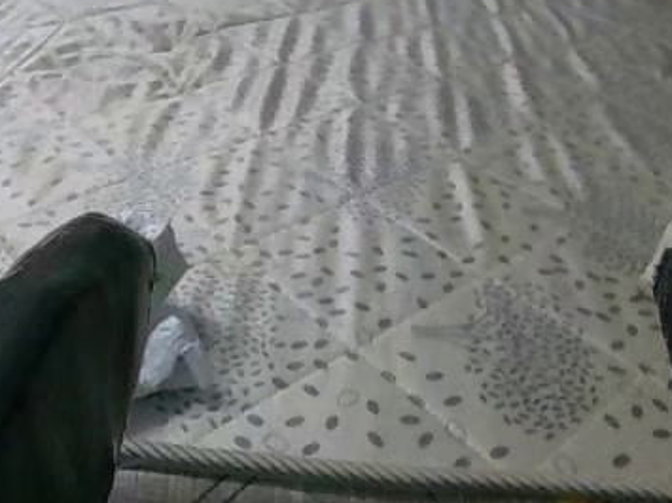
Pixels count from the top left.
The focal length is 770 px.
1. Please report the distance between the lens and the point at (309,250).
A) 0.449 m B) 0.932 m
A
2. I want the depth gap: how far behind the point at (354,377) is the point at (417,63)?
A) 0.156 m B) 0.076 m C) 0.650 m D) 0.318 m
D
3. Taking the point at (438,439) as the reference, how far behind it is the point at (568,63) in depth?
A) 0.227 m B) 0.627 m C) 0.378 m D) 0.137 m
C
4. Are the camera and the point at (258,386) separated by more than 0.2 m?
A) No B) Yes
B
5. What's the distance to the point at (167,305) from the camera position?
A) 0.650 m B) 0.234 m C) 0.390 m D) 0.141 m
C
